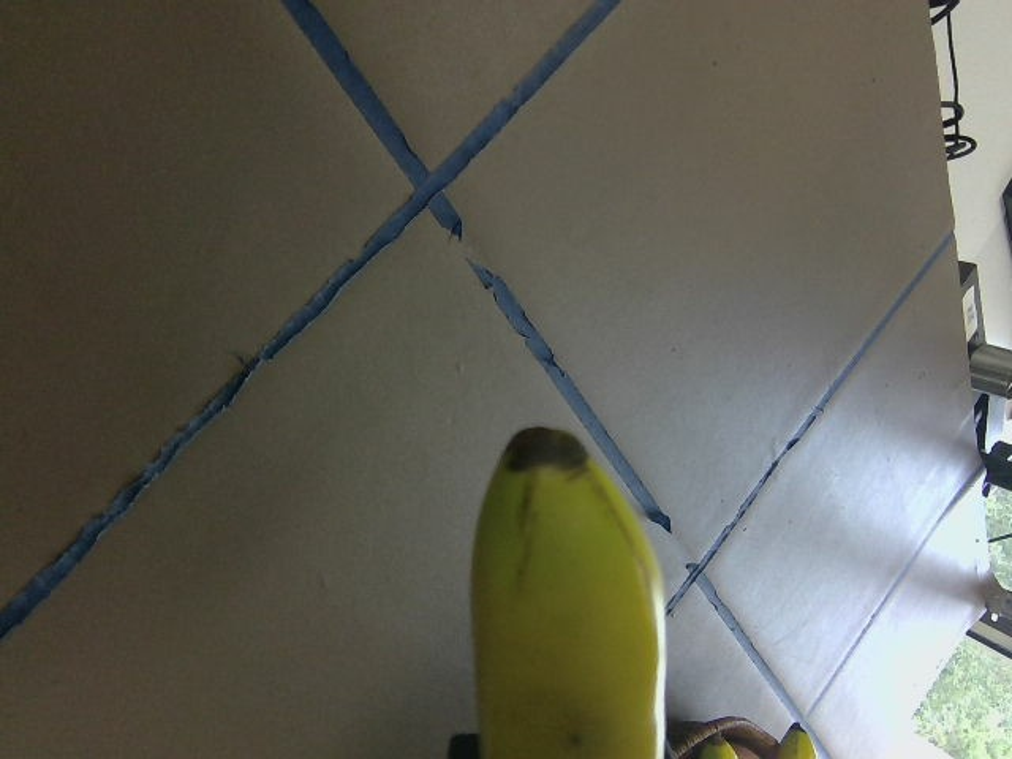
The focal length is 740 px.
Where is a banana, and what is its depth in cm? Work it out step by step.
Location: (566, 601)
Edge pixels: (472, 593), (661, 593)
Span in the image = 661 - 472 = 189 px
True span ≈ 3.7 cm
Depth = focal length * true span / span in the image = 740 * 3.7 / 189 = 14.5 cm
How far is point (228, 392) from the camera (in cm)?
30.3
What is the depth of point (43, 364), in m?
0.258
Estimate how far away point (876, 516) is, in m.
0.779
